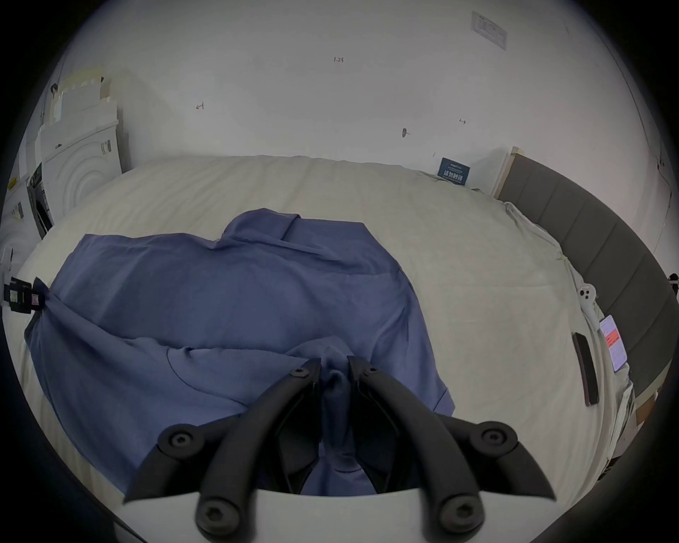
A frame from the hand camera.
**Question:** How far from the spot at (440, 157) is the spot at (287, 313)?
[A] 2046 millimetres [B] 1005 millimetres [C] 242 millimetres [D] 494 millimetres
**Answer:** B

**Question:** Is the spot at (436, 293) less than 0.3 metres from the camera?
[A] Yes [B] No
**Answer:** A

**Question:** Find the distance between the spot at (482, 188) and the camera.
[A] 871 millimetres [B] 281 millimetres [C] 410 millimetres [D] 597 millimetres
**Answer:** A

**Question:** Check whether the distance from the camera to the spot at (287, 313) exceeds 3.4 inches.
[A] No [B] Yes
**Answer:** B

